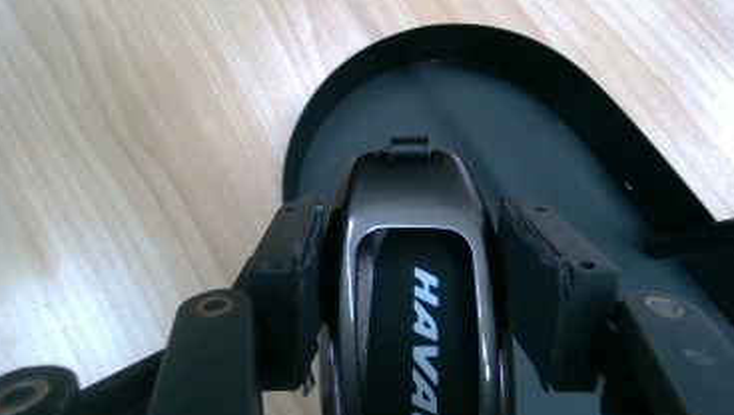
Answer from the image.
The surface at (244,316) and the surface at (326,334) sit about 2.7 cm from each other.
The surface at (100,44) and the glossy black car key at (415,296) sit about 23.8 cm from each other.
The surface at (198,26) and the surface at (274,346) sit about 21.6 cm from each other.
The surface at (495,184) and the surface at (316,140) sit about 9.1 cm from each other.
